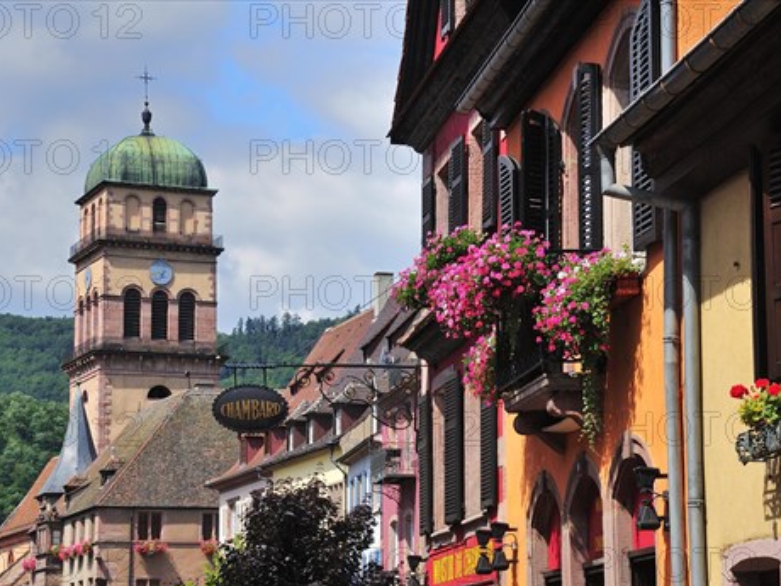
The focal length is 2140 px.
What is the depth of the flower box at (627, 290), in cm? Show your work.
Edges: (640, 275), (612, 305)
Physical size ~ 33.8 cm
Apparent size = sqrt((640 - 612)**2 + (305 - 275)**2) = 41 px
Depth = focal length * physical size / apparent size = 2140 * 33.8 / 41 = 1764.2 cm
